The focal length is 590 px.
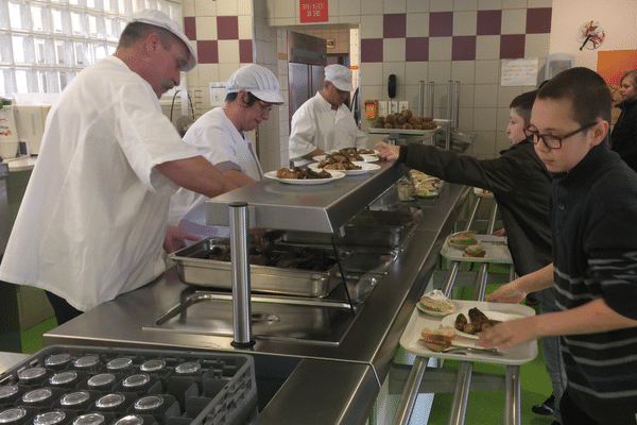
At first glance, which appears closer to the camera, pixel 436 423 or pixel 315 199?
pixel 315 199

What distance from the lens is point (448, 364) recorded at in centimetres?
351

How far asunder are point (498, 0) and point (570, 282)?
17.4 ft

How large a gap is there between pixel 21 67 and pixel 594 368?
4410mm

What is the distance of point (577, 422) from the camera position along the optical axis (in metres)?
1.70

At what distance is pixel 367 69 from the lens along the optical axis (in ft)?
21.8

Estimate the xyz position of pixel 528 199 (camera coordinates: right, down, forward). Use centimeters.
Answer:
(90, -6, 253)

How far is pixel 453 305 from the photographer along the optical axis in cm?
196

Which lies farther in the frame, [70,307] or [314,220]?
[70,307]

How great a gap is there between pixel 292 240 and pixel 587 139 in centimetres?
93

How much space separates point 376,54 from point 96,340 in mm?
5592

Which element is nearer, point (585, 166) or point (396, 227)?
point (585, 166)

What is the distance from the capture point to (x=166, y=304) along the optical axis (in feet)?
5.83

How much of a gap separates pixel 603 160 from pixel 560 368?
1260 millimetres

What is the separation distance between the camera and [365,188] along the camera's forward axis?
1878 mm

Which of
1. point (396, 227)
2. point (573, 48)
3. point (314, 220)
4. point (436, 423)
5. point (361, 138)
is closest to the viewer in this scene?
point (314, 220)

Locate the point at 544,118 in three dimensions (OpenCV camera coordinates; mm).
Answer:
(567, -236, 1487)

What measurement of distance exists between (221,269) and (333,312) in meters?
0.37

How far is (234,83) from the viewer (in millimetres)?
2715

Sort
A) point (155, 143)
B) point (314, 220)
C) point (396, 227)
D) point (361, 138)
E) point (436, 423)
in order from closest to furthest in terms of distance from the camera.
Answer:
1. point (314, 220)
2. point (155, 143)
3. point (396, 227)
4. point (436, 423)
5. point (361, 138)

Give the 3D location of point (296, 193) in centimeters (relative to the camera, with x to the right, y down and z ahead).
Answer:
(-6, -5, 163)

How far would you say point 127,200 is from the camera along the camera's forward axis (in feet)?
6.10

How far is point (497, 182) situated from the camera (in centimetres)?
253
